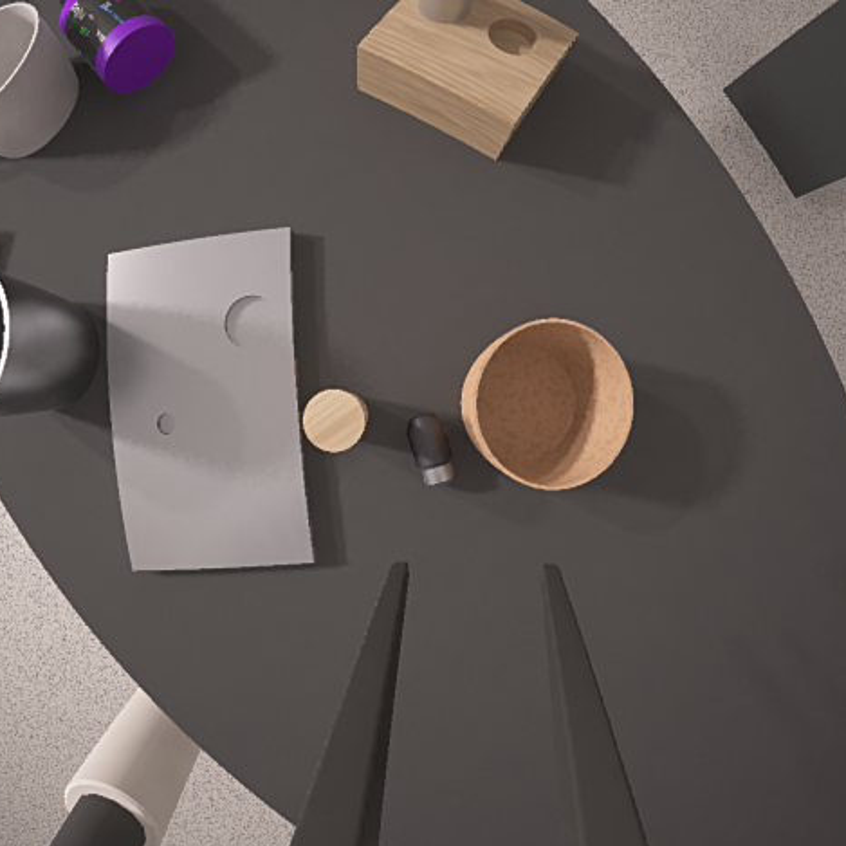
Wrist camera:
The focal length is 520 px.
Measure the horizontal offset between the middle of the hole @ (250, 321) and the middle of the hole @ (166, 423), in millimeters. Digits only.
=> 78
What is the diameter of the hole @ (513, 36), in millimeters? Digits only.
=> 32
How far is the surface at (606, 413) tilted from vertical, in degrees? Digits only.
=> 3
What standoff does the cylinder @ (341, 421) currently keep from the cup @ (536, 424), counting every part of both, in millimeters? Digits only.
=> 51
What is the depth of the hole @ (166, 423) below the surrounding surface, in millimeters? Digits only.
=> 5
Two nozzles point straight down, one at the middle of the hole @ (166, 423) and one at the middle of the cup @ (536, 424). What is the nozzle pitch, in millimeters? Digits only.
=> 215
